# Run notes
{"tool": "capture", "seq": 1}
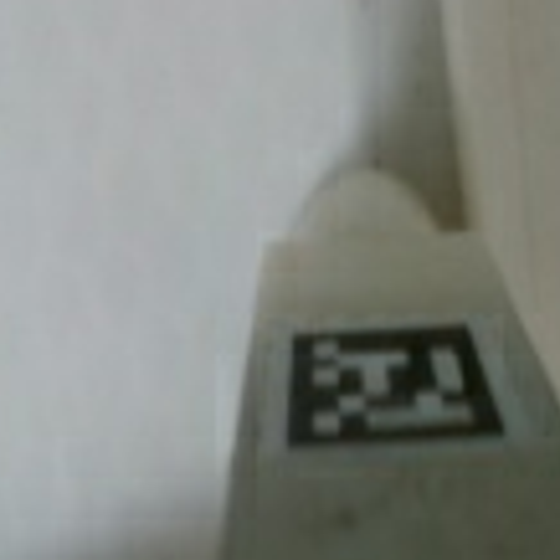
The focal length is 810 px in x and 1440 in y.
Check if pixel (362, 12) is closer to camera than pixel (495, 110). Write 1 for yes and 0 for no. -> 0
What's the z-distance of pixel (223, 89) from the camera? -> 0.138 meters
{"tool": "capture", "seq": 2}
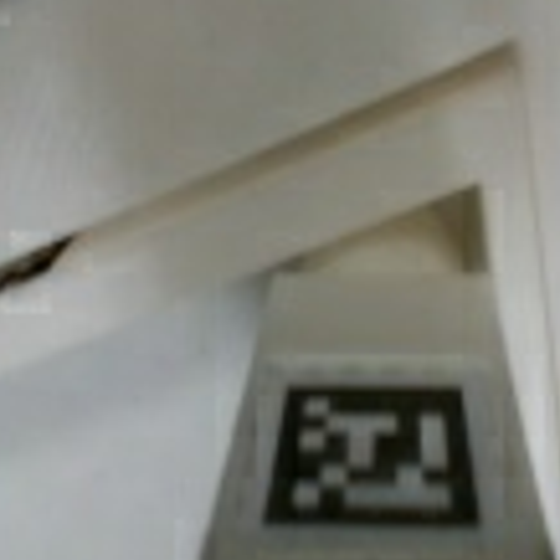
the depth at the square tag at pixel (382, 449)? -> 0.083 meters
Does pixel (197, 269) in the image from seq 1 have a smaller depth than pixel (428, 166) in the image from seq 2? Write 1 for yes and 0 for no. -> 0
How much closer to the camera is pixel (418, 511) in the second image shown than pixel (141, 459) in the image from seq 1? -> 0.074 meters
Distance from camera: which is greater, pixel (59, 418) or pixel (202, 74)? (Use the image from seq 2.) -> pixel (59, 418)
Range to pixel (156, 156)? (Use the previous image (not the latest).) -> 0.140 meters
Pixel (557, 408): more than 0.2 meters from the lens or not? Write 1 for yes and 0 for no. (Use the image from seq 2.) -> 0
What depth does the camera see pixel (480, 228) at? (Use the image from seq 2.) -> 0.113 meters
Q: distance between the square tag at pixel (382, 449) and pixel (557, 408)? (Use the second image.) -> 0.043 meters
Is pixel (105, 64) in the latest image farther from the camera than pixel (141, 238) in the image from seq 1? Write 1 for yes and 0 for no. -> 0
